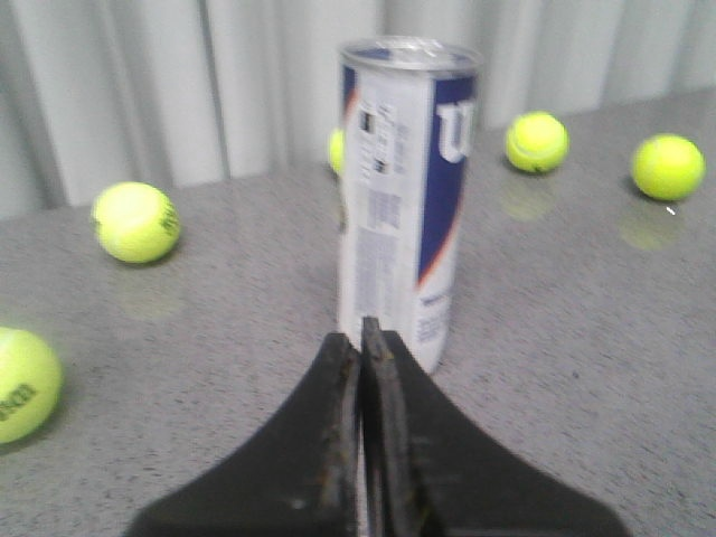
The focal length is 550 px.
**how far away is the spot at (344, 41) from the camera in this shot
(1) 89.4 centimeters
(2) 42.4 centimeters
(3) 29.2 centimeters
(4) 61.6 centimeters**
4

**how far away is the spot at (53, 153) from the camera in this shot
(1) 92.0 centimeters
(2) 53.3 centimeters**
2

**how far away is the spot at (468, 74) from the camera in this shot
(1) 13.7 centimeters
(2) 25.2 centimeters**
2

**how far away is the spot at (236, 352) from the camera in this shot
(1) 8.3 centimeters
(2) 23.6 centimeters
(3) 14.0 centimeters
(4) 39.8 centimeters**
4

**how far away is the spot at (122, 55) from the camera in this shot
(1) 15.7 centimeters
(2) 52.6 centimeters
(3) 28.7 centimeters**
2

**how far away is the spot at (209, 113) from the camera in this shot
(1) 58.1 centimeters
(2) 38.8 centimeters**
1

